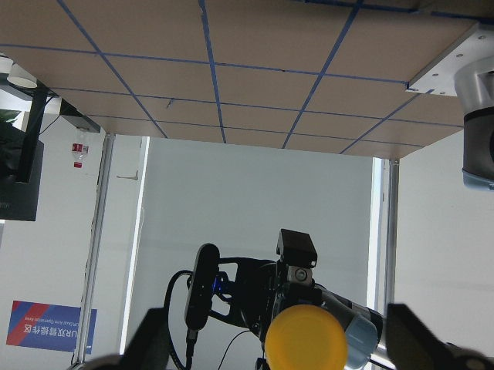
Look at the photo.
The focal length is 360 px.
### What is the current distance between the fingertips and the yellow button at (306, 339)?
0.043 meters

